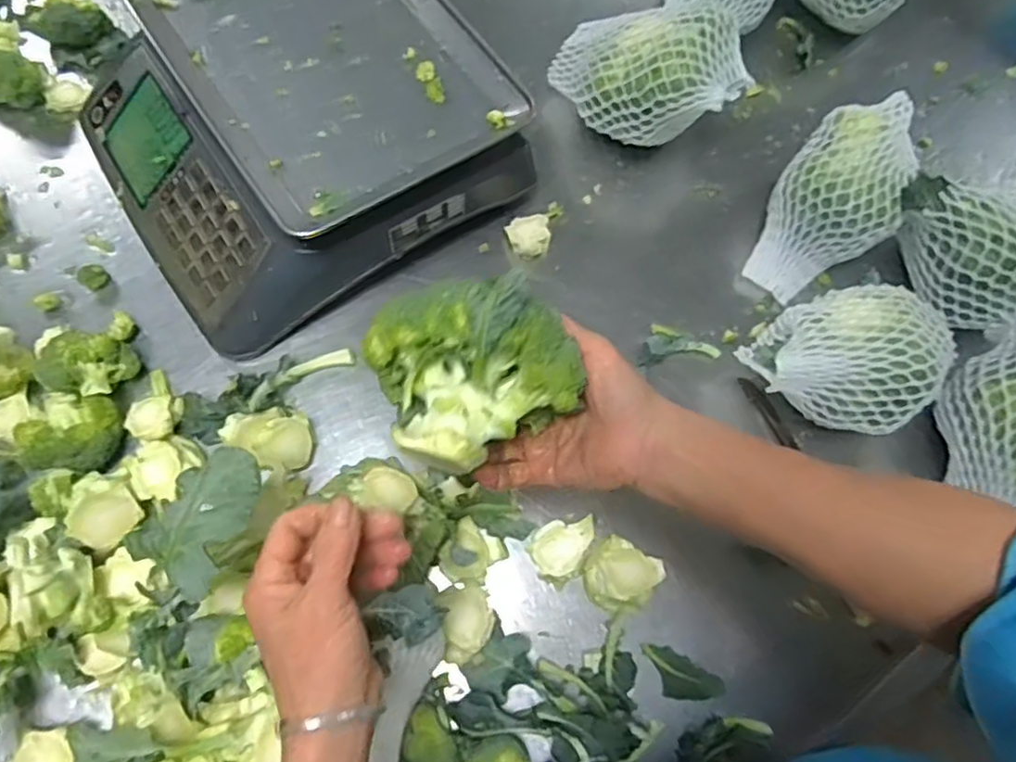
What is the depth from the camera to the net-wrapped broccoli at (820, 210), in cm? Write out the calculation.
Edge pixels: (910, 96), (761, 289)
Real size across the view ≈ 22.3 cm
Size in pixels = √((910 − 761)² + (289 − 96)²) = 244 px
Focal length ≈ 670 px
Distance from the camera = focal length × real size / size in pixels = 670 × 22.3 / 244 = 61.2 cm
